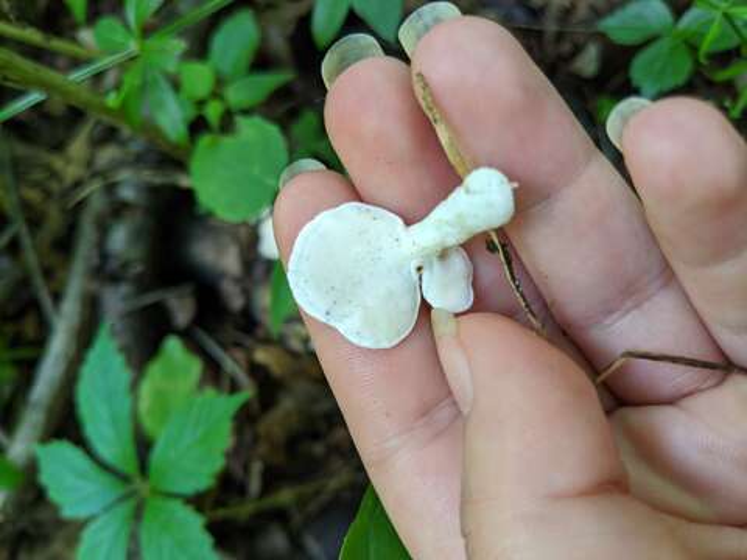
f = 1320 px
closer one? the white mushroom / pixel <128, 173>
The white mushroom

In three-dimensional space, how far apart are the dried stem at <462, 171> and the white mushroom at <392, 260>?
Approx. 2.1 centimeters

Find the depth of the mushroom stem at <464, 213>.
Approx. 20.7 centimeters

i need the depth for the dried stem at <462, 171>
Approx. 21.3 centimeters

Depth reading at pixel <285, 237>?
Approx. 22.5 centimeters

What's the distance from my viewpoint to pixel <383, 157>?
Approx. 21.6 centimeters

